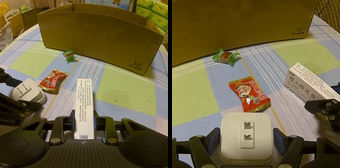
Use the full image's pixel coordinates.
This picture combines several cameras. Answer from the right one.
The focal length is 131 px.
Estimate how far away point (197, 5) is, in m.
0.150
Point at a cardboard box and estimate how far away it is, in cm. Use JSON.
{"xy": [233, 22], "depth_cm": 20.2}
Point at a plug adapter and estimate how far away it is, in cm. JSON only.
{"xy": [246, 138], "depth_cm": 13.2}
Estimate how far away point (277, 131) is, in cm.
13.2
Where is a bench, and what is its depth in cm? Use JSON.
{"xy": [177, 90], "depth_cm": 20.5}
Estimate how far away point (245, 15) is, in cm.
19.6
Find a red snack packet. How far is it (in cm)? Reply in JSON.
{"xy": [249, 97], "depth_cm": 18.1}
